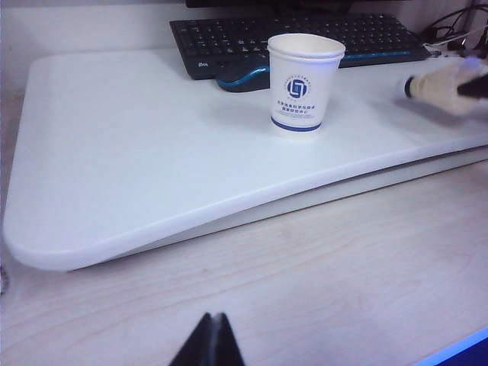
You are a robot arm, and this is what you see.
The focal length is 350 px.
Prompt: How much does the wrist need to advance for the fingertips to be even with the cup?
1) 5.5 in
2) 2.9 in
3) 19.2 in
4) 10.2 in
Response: 4

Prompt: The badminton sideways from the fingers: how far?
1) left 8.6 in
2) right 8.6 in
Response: 2

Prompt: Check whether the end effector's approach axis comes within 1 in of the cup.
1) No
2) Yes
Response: 1

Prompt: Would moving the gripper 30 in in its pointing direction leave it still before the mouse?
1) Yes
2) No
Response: 2

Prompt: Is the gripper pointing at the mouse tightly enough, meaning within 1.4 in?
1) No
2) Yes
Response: 2

